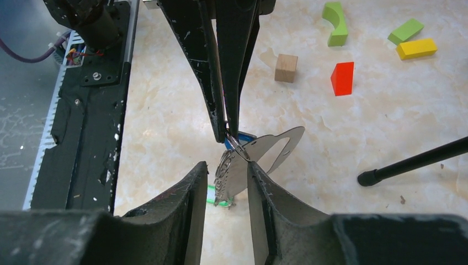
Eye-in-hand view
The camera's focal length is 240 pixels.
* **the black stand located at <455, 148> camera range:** 0.216 m
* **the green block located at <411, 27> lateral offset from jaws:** right by 0.296 m
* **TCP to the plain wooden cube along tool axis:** 0.233 m
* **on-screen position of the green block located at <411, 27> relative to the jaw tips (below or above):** above
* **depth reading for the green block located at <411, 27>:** 0.386 m
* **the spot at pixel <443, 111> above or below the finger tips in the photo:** above
